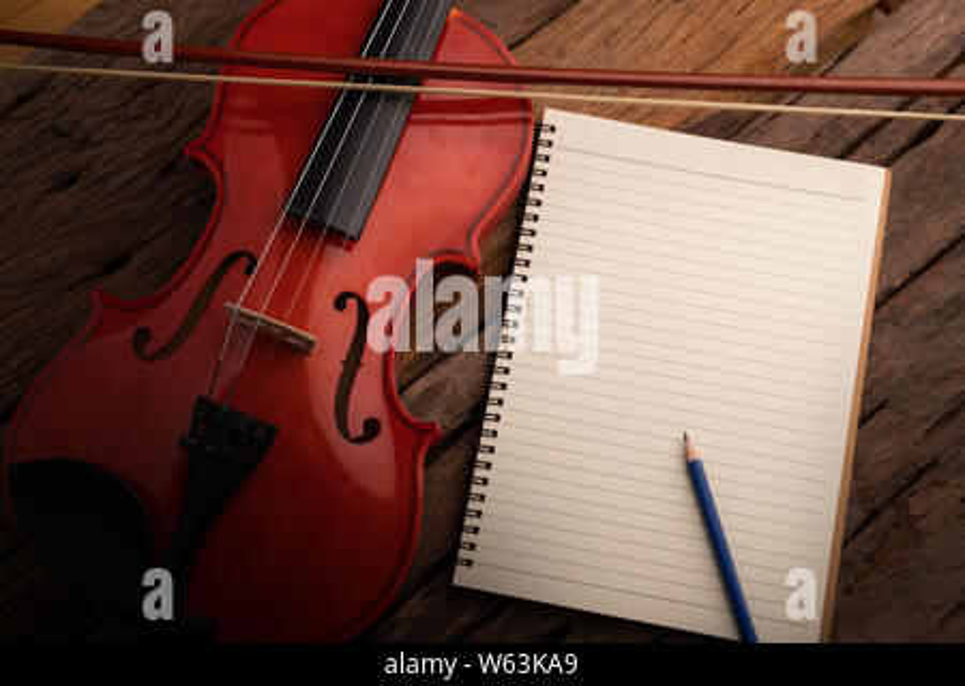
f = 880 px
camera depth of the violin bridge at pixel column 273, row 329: 0.39 meters.
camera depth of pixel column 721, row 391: 0.45 meters.
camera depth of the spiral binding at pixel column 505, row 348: 0.45 meters.
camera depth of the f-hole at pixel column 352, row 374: 0.41 meters.
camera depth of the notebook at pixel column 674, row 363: 0.46 meters.
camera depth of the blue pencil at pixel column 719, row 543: 0.44 meters.
